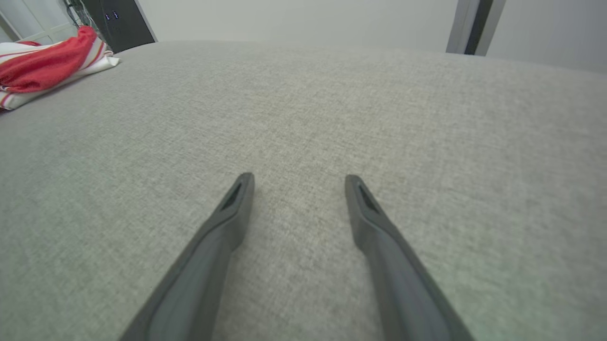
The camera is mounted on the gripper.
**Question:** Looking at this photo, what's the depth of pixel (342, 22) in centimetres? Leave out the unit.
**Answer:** 51.3

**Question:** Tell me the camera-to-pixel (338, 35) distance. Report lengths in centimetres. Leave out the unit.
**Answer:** 53.5

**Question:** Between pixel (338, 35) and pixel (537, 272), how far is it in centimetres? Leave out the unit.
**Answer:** 57.7

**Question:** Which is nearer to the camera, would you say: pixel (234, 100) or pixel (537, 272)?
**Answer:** pixel (537, 272)

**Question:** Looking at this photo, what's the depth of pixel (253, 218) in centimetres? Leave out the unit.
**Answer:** 9.7

